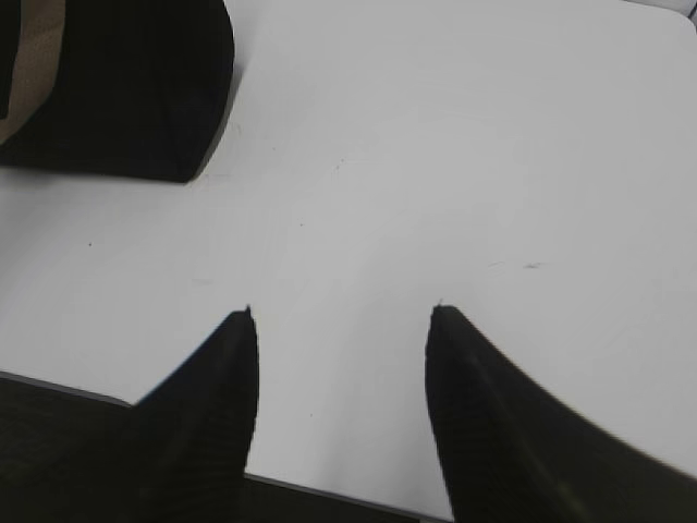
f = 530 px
Measured sideways from the fingers, the position of the bag at pixel (117,84) is 15.1 cm to the left.
Relative to where the jaws point in the wrist view, the bag at pixel (117,84) is 1.9 cm up.
The forward distance from the fingertips along the approach axis to the bag at pixel (117,84) is 28.4 cm.
